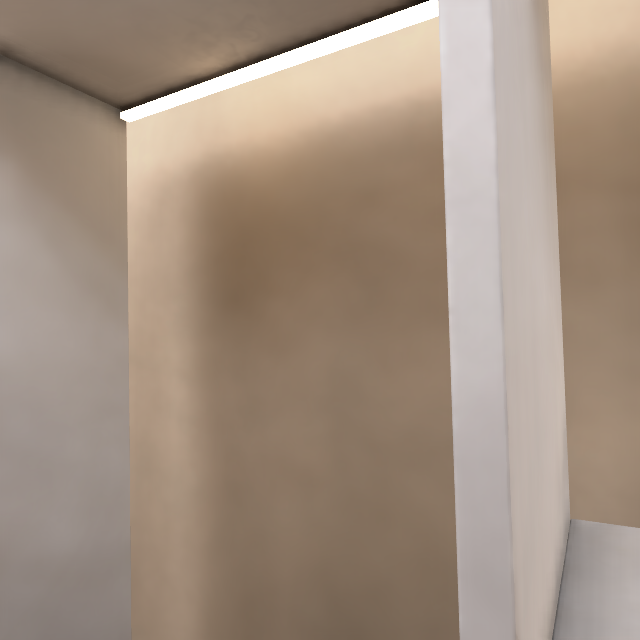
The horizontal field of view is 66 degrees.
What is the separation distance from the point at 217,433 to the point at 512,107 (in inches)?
29.07

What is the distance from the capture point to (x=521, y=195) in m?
0.258

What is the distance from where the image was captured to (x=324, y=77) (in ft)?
2.520

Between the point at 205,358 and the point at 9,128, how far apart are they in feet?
1.449

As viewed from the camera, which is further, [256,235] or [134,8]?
[256,235]

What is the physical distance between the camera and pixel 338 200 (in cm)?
75.2

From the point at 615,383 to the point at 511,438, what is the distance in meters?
0.455

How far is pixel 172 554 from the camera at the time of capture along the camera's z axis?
90.5cm

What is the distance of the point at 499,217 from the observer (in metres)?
0.197

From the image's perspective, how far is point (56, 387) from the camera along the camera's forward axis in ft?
2.300

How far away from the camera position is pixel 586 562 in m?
0.396

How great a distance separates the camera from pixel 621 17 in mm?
575

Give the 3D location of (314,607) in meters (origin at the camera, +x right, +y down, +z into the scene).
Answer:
(-0.008, 0.439, 0.758)

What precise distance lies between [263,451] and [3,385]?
15.03 inches

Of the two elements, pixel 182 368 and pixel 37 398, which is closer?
pixel 37 398

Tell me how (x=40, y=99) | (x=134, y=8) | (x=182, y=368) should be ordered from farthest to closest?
(x=182, y=368) > (x=40, y=99) > (x=134, y=8)

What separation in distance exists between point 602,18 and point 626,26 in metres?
0.029

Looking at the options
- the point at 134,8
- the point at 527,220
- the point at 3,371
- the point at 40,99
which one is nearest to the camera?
the point at 527,220

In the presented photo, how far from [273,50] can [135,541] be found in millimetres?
887

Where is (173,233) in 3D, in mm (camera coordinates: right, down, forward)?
(-272, -160, 920)

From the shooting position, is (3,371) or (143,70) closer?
(3,371)

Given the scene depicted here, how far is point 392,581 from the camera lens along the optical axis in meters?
0.697

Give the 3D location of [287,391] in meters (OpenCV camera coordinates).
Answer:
(-0.052, 0.114, 0.790)
